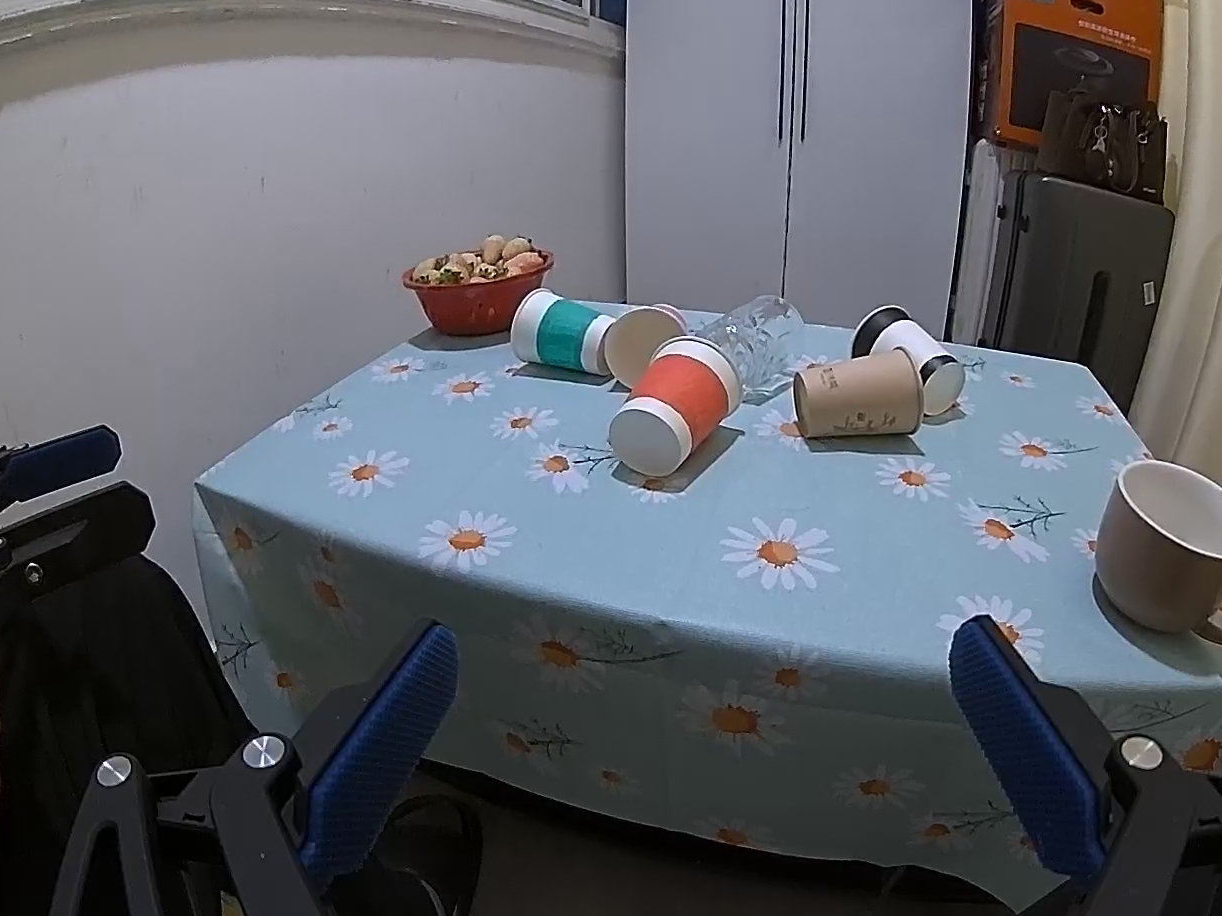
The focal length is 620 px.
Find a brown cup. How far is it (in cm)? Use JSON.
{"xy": [870, 394], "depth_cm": 43.9}
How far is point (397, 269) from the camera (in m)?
0.957
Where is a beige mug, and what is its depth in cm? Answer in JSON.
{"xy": [1176, 543], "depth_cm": 24.0}
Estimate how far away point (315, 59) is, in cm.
63.2
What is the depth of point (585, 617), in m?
0.311
